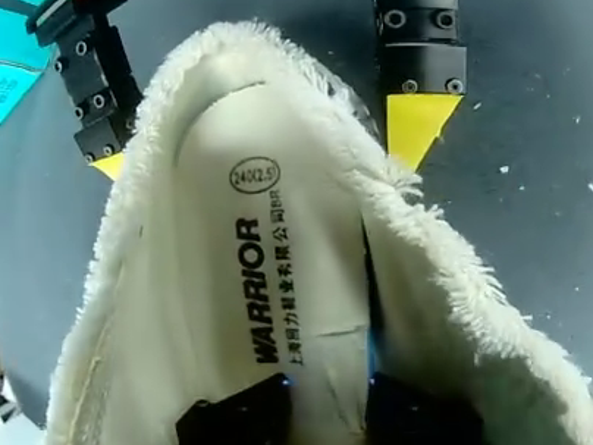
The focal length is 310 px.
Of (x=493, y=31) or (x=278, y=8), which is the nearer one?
(x=493, y=31)

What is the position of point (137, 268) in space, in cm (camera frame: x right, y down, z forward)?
(-4.3, 1.1, 7.6)

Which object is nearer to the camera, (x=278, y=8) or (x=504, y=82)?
(x=504, y=82)

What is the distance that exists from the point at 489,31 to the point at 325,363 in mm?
145

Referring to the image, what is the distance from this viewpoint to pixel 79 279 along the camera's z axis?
0.151 metres

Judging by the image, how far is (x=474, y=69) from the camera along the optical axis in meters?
0.094

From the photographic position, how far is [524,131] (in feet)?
0.296

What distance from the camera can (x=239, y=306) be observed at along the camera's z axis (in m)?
0.098

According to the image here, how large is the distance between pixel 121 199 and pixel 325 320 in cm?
7.3

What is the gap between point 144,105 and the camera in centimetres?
8.4

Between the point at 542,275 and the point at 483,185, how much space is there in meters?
0.042

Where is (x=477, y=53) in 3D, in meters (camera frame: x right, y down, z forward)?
(0.067, -0.070, 0.093)

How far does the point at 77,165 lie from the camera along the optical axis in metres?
0.148

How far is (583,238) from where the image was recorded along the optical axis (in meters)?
0.084

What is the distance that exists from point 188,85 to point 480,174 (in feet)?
0.336

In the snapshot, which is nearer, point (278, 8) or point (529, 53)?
point (529, 53)

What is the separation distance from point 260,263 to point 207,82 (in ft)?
0.205

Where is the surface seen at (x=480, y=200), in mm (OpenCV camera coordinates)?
(64, -10, 96)

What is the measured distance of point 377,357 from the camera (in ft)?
0.302

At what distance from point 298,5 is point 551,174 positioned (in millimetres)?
123

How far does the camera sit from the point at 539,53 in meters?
0.086
